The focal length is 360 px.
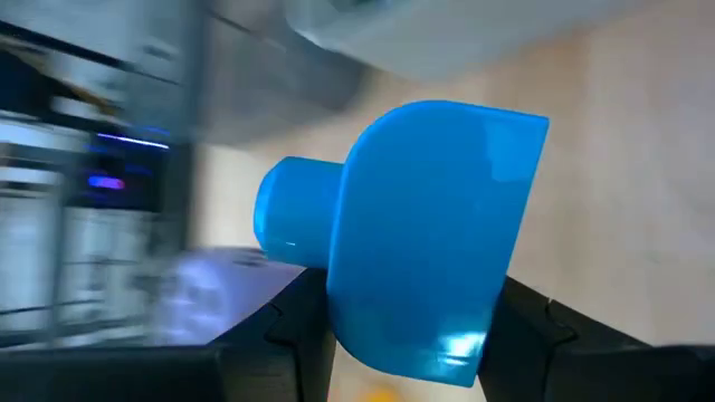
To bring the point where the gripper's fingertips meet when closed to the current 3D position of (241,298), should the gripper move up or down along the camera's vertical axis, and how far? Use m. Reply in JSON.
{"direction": "down", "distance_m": 0.033}

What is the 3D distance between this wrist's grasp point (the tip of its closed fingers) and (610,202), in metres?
0.11

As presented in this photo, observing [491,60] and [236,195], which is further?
[236,195]

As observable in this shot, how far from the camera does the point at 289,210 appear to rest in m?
0.09

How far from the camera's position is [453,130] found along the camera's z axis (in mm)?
72

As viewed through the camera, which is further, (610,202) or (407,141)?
(610,202)

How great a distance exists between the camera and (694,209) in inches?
5.42

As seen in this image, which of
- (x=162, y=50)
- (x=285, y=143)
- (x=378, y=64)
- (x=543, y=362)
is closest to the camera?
(x=543, y=362)

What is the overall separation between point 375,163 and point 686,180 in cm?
14.0

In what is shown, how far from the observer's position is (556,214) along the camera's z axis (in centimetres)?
16.6

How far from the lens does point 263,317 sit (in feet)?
0.22

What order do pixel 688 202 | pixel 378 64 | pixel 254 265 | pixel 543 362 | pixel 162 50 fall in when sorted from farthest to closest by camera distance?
pixel 162 50
pixel 254 265
pixel 378 64
pixel 688 202
pixel 543 362

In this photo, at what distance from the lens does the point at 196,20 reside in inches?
13.11

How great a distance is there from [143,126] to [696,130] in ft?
1.14

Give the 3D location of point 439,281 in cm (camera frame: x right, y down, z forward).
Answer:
(1.7, 1.7, 7.8)

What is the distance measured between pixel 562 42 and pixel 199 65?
0.32 metres

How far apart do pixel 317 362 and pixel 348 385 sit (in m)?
0.18

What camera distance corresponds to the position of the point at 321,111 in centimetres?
24.6

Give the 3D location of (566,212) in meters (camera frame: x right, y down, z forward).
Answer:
(0.094, 0.004, 0.164)

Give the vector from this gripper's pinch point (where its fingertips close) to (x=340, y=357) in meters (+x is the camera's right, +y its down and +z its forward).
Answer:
(-0.024, 0.083, 0.131)

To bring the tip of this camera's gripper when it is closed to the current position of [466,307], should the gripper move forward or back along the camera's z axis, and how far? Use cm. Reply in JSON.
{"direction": "back", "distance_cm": 3.1}

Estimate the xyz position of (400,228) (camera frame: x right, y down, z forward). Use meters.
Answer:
(0.008, 0.005, 0.077)

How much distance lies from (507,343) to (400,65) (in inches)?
6.11

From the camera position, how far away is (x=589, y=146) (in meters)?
0.16

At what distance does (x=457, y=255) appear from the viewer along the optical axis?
7.7 cm

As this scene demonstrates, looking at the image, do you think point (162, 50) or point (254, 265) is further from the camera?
point (162, 50)

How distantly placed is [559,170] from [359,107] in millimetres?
130
